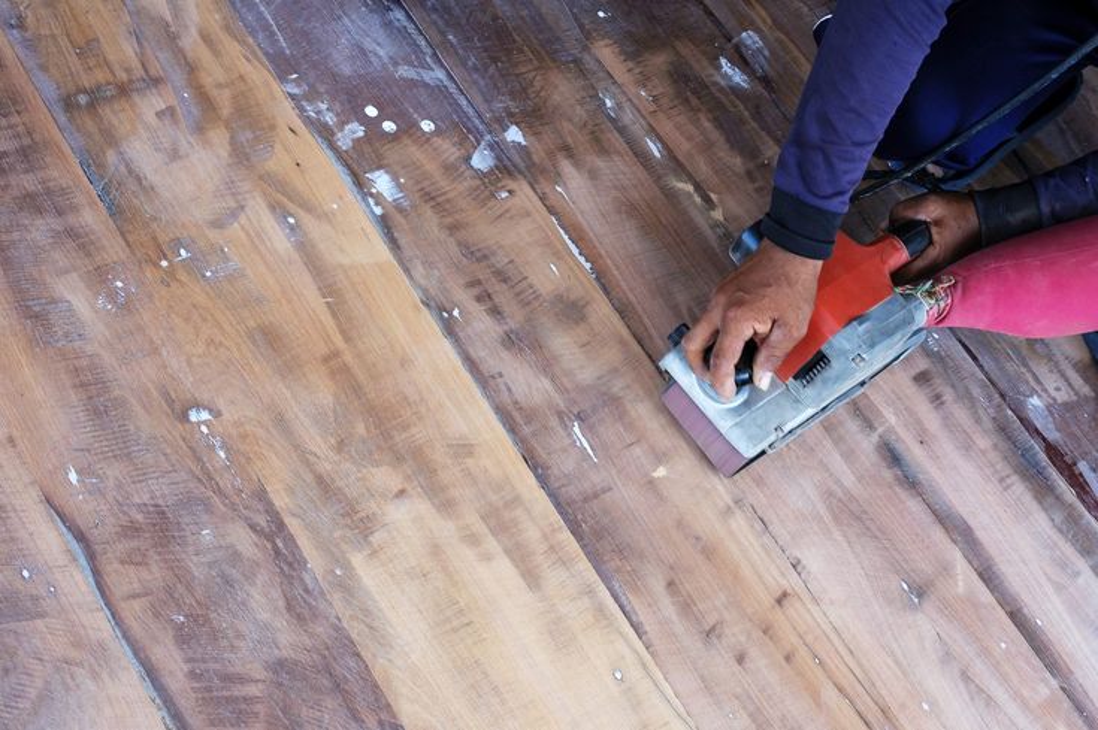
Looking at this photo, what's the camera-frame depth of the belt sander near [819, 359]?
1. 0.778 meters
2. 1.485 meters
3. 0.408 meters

2

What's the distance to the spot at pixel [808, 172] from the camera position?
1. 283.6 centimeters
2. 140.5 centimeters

2

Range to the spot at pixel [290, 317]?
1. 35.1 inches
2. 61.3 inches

2

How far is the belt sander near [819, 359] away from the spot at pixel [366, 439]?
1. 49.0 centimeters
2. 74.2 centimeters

1

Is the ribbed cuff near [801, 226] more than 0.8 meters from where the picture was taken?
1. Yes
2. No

1

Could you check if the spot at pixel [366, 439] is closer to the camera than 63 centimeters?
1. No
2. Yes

1

